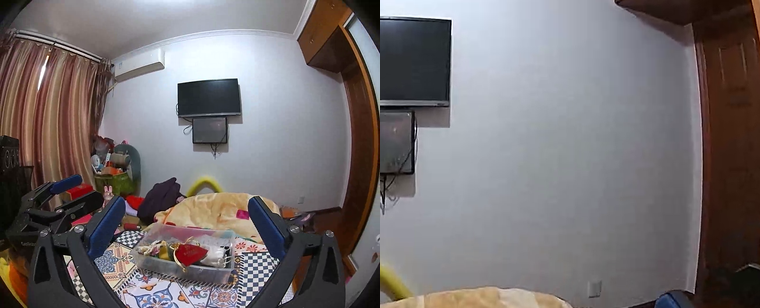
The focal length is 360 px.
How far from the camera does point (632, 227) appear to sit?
2.194 metres

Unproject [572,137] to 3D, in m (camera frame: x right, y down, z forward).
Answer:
(0.014, -0.092, 1.990)

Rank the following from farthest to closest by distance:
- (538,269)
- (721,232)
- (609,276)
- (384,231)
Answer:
(721,232) > (609,276) > (538,269) > (384,231)

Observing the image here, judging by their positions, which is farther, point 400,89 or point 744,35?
point 744,35

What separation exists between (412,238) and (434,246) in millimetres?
113

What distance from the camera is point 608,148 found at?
83.24 inches

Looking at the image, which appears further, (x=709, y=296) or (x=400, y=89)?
(x=709, y=296)

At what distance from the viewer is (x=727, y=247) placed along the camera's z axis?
2211 mm

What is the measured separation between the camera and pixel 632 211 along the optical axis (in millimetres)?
2196

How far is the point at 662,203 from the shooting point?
2.338 meters

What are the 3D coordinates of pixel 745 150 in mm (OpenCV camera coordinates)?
(1143, -46, 2125)

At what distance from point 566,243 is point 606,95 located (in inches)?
35.26

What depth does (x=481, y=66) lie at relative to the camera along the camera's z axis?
1.743m

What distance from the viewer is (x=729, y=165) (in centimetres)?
224.8

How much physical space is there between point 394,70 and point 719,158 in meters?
2.050

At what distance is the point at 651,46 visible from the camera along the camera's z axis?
7.771 feet

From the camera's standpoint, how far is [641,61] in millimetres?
2306

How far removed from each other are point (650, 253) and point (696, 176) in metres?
0.662

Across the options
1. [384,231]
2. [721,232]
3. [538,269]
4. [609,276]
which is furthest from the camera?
[721,232]

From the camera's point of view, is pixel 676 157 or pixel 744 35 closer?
pixel 744 35

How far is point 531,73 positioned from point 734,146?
137.8cm

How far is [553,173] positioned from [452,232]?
2.014 ft

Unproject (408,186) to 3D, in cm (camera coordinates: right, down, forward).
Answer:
(-74.0, 14.1, 153.1)
